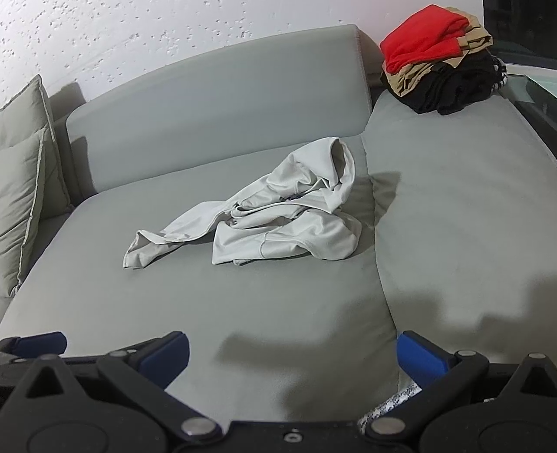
Input: How much distance separates the camera from the point at (276, 368)? Roughly is fine. Reply in plain English.
Output: Relative to the camera, the point at (276, 368) sits at a depth of 29 centimetres.
Input: How much distance separates the camera from the point at (338, 183)? Roughly is fine. Reply in plain English.
Output: Relative to the camera, the point at (338, 183) sits at a depth of 38 centimetres.
Input: How much distance separates the camera from the point at (422, 244)? Roughly is fine. Reply in plain English.
Output: Relative to the camera, the point at (422, 244) sits at a depth of 35 centimetres.
Input: How much distance separates the camera from the point at (354, 281)? Roughly is fine. Reply in plain English.
Output: Relative to the camera, the point at (354, 281) sits at a depth of 36 centimetres.
